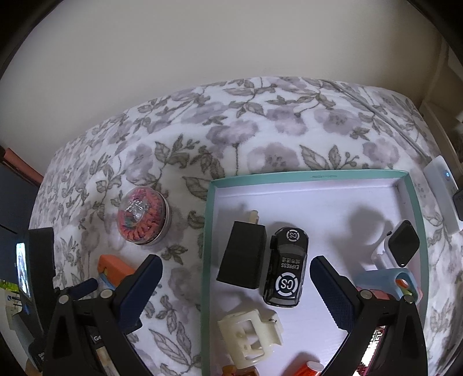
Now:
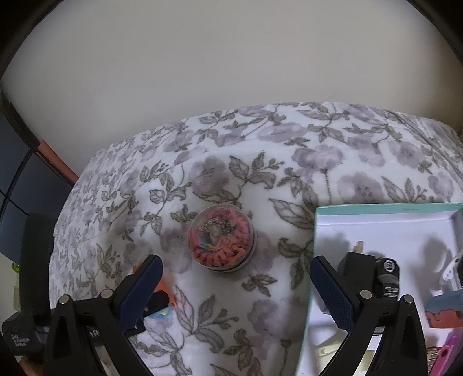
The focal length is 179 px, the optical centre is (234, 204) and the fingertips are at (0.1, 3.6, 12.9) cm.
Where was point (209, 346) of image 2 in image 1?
[145, 312]
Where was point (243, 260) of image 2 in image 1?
[158, 233]
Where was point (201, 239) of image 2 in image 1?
[127, 218]
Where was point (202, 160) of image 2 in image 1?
[134, 148]
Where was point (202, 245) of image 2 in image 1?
[126, 223]
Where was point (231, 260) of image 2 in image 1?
[146, 233]
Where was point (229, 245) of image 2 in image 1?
[145, 221]
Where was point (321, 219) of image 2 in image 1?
[220, 192]
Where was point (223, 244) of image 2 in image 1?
[141, 221]
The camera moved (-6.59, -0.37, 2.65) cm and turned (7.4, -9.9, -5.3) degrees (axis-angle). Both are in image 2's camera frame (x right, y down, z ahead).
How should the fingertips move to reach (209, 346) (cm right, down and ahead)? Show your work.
Match in image 1: (145, 312)
Lens distortion: too large to triangulate
Estimated depth ~ 14.0 cm
Right of the camera ~ -2.6 cm
Down from the camera ~ 14.7 cm
From the fingertips = (right, down, depth) - fingertips = (-2.6, 14.7, 14.0) - (0.1, 3.6, 12.9) = (-2.7, 11.1, 1.1) cm
If I closed now, would that point be between the fingertips? no
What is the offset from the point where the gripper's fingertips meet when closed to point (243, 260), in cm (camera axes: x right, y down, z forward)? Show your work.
Match in image 1: (158, 233)
Lens distortion: too large to triangulate
Estimated depth ~ 16.5 cm
Right of the camera ~ 0.8 cm
Down from the camera ~ 5.4 cm
From the fingertips = (right, down, depth) - fingertips = (0.8, 5.4, 16.5) - (0.1, 3.6, 12.9) = (0.7, 1.8, 3.6) cm
If I closed now, would that point be between the fingertips? no
